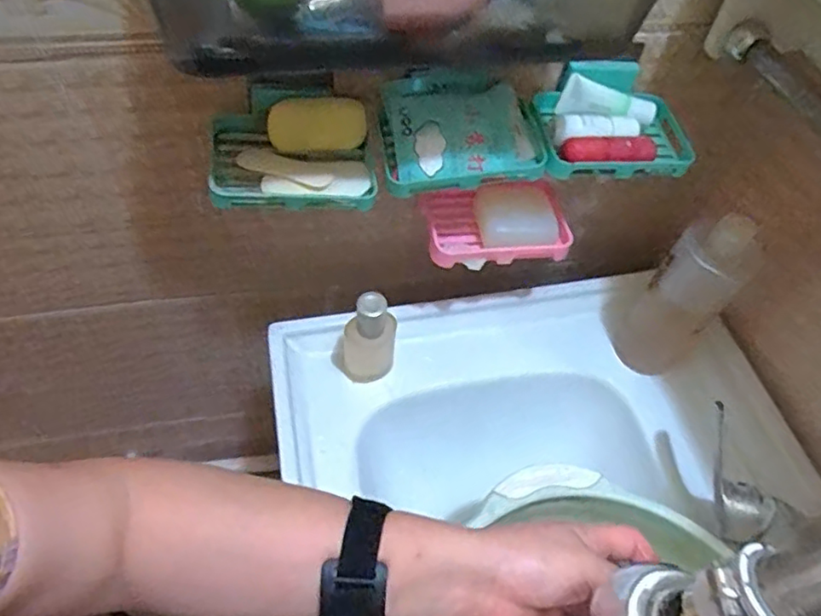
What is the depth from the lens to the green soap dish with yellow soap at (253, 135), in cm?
47.8
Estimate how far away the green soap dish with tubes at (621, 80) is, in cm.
50.8
